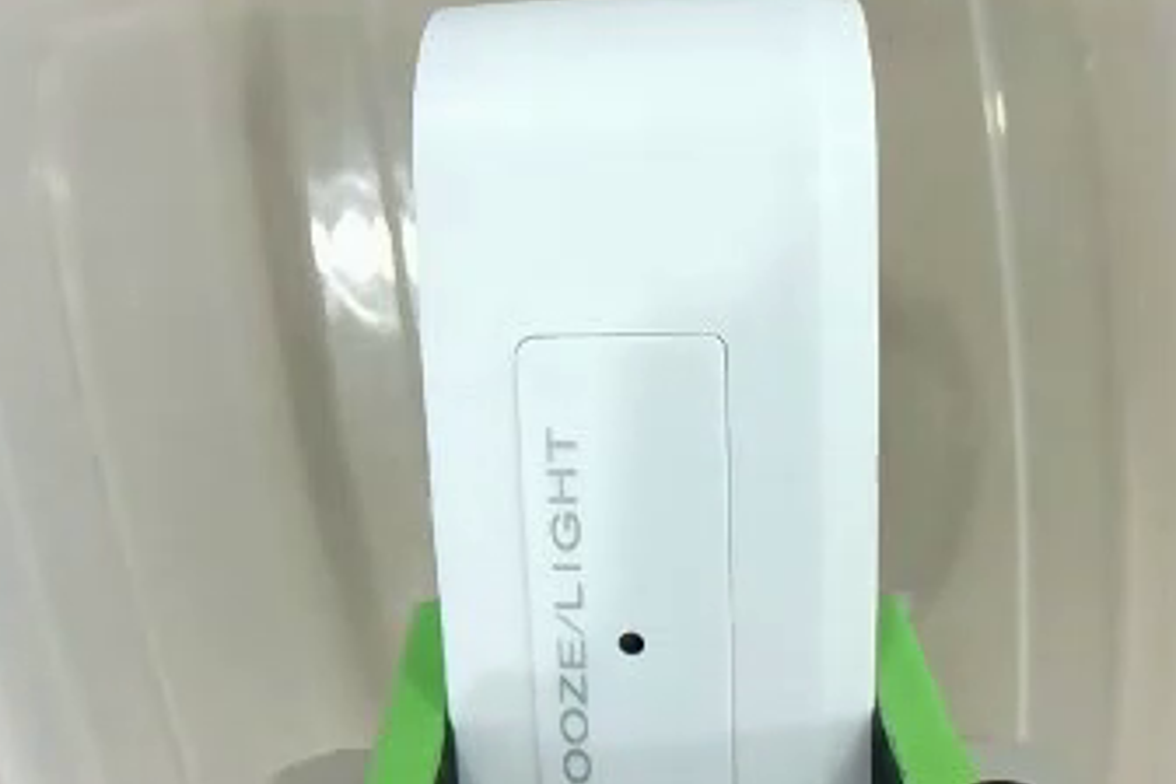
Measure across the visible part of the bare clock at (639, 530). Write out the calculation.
True size ≈ 4.2 cm
Endpoints: (432, 530), (876, 530)
Size in pixels = 876 - 432 = 444 px
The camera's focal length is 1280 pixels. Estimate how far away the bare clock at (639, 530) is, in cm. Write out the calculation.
Depth = focal length * true size / size in pixels = 1280 * 4.2 / 444 = 12.1 cm
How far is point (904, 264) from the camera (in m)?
0.242
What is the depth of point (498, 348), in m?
0.117
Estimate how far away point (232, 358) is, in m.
0.246
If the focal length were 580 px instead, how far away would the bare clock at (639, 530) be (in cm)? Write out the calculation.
Depth = focal length * true size / size in pixels = 580 * 4.2 / 444 = 5.5 cm
